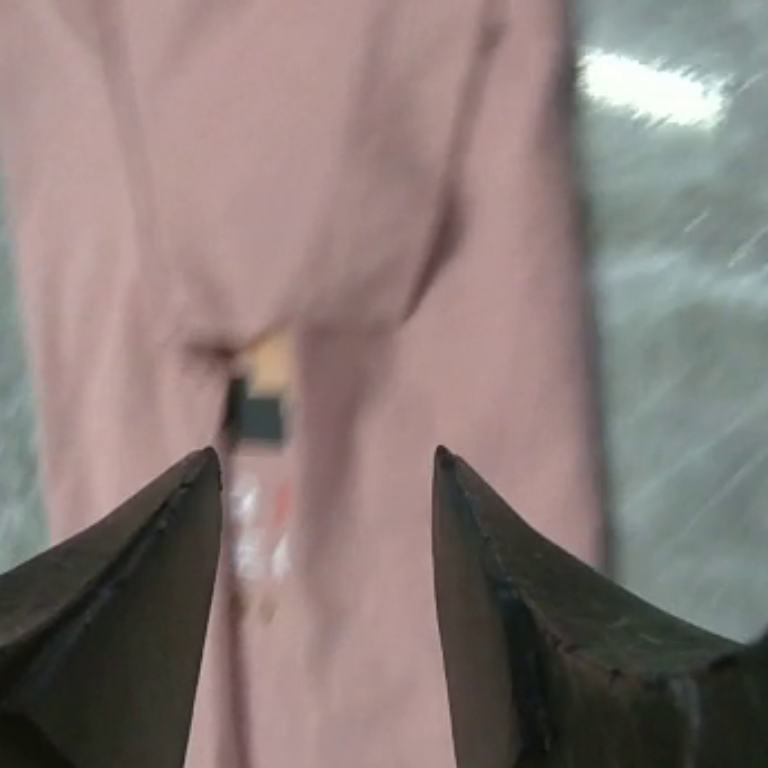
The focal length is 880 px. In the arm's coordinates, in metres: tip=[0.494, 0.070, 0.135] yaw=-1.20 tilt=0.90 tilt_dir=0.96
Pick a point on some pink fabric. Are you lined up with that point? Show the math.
Pink fabric: pixel (274, 54)
Spot straight below the gripper: (574, 373)
Error right in the picture: about -0.101 m
Error up in the picture: about 0.093 m
Picture right, in the arm's axes = (cos(yaw), sin(yaw)) = (cos(-1.20), sin(-1.20)) = (0.362, -0.932)
Picture up, in the arm's axes = (-sin(yaw), cos(yaw)) = (0.932, 0.362)
Move = error right * picture right + error up * picture up = -0.101 * (0.362, -0.932) + 0.093 * (0.932, 0.362) = (0.050, 0.128) m
Target = tip + move = (0.494, 0.070) + (0.050, 0.128) = (0.544, 0.198) m
Distance to move = sqrt(0.050^2 + 0.128^2) = 0.137 m
Lined up (within 0.02 m)? 0.137 >= 0.02, so no
